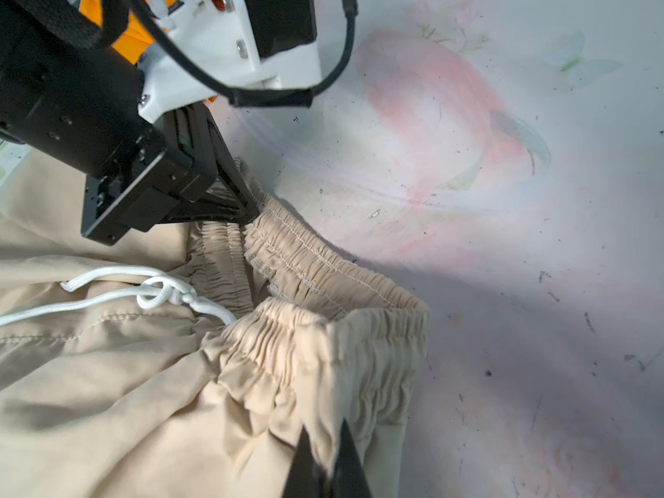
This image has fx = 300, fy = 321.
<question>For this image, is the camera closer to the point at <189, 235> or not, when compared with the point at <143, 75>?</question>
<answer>no</answer>
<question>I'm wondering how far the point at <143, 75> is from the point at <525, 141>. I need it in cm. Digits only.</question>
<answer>23.3</answer>
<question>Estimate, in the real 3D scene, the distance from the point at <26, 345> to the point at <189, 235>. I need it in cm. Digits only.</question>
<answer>11.3</answer>
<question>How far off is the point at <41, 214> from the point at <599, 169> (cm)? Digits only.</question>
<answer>37.9</answer>
